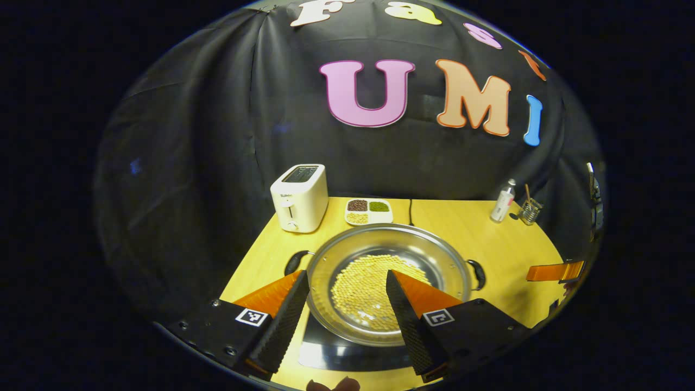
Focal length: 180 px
Query: Which is more close to camera, the spot at pixel [309, 133] or the spot at pixel [364, 75]?
Result: spot at pixel [364, 75]
Query: How far is the spot at pixel [261, 249] beyond the spot at pixel [346, 258] as seen from the camera? (in metres) Just the number.
Result: 0.091
Query: need distance the spot at pixel [215, 269] to the spot at pixel [485, 270]
(in metres) Just the number.
Result: 0.849
Query: Range to the spot at pixel [215, 269]? (in metres) Just the number.
Result: 0.428
Query: How far is the spot at pixel [485, 270] from where the picture was taken? (in metres) Just the number.
Result: 0.319
Query: Please tell me the depth of the spot at pixel [226, 95] as seen from the camera. (in metres) Just the number.
Result: 0.374
